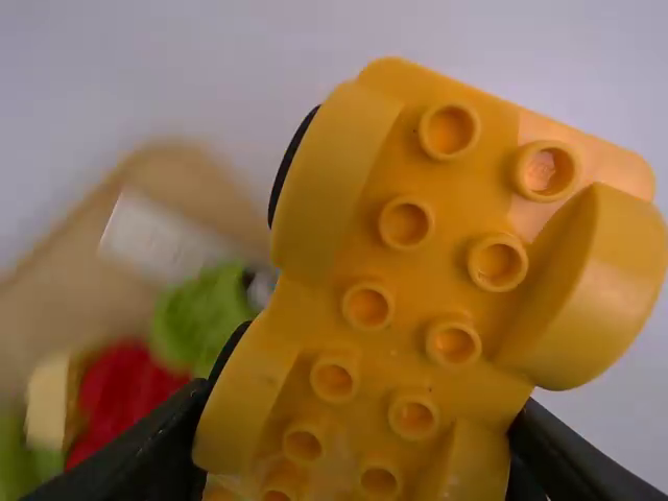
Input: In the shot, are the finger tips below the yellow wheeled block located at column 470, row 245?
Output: yes
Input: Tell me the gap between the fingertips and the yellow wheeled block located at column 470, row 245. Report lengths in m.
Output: 0.050 m
